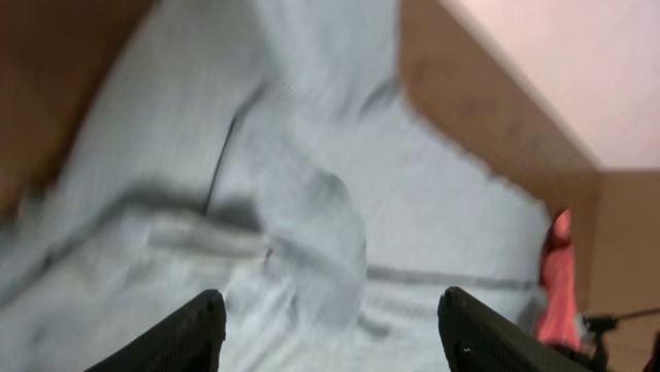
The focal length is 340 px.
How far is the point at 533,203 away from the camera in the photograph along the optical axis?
0.575 m

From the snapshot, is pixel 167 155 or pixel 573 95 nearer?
pixel 167 155

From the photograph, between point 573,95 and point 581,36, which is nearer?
point 581,36

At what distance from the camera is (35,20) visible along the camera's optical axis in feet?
0.518

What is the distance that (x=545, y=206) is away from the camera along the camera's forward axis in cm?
61.3

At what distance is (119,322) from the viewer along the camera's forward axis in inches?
7.33

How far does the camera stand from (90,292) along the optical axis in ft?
0.581

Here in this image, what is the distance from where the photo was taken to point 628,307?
0.759 m

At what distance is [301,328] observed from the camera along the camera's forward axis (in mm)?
269

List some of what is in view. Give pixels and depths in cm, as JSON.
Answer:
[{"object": "shirt", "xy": [310, 208], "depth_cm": 26.8}]

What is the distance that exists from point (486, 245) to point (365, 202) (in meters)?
0.257

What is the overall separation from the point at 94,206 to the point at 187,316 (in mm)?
140

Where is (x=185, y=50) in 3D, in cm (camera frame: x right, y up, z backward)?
(-8.9, 8.2, -20.1)

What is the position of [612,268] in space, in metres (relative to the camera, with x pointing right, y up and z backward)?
(0.670, -0.195, -0.794)

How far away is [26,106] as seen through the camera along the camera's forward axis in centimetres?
15.7

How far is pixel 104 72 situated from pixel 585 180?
3.025 ft

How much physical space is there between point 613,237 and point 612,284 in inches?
4.44

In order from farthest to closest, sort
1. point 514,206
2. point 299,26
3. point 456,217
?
1. point 514,206
2. point 456,217
3. point 299,26
